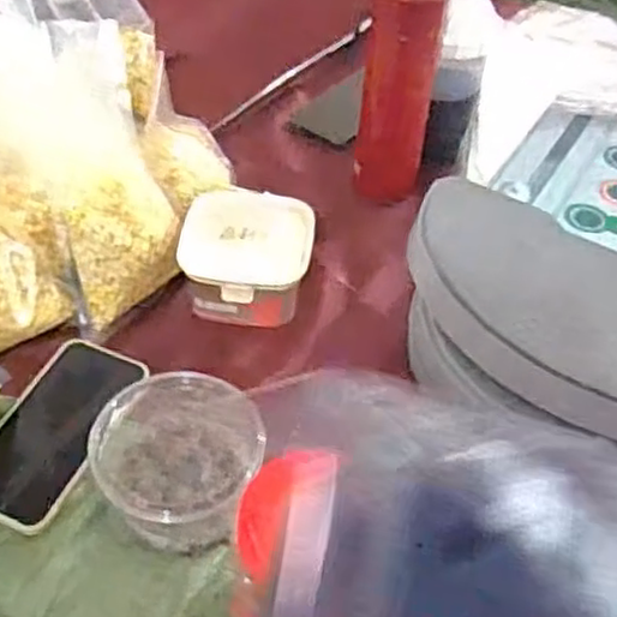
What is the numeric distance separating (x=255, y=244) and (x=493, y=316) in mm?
208

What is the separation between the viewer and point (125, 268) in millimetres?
681

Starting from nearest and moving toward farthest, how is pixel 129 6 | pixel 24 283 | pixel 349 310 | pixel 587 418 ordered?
pixel 587 418 < pixel 24 283 < pixel 349 310 < pixel 129 6

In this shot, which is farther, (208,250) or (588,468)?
(208,250)

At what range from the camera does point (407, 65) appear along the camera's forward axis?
0.735 meters

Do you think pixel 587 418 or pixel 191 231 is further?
pixel 191 231

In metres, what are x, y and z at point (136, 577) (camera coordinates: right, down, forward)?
(-0.113, 0.177, 0.544)

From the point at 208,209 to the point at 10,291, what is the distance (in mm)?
183

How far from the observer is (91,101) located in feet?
2.364

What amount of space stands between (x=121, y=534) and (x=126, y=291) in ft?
0.711

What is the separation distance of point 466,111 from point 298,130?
0.556ft

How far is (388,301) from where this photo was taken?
74.9 cm

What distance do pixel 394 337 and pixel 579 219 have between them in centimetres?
19.0

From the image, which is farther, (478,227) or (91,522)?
(478,227)

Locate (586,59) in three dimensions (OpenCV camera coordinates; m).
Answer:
(0.290, -0.261, 0.885)

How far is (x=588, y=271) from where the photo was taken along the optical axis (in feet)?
2.139

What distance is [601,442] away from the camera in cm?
56.5

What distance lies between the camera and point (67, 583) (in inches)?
21.50

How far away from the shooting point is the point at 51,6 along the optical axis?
2.640 ft

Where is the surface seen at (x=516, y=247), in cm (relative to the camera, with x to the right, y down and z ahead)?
(16.3, -4.8, 66.2)

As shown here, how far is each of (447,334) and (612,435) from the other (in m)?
0.136

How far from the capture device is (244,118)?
0.884 metres

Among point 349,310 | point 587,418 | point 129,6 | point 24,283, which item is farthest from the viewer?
point 129,6
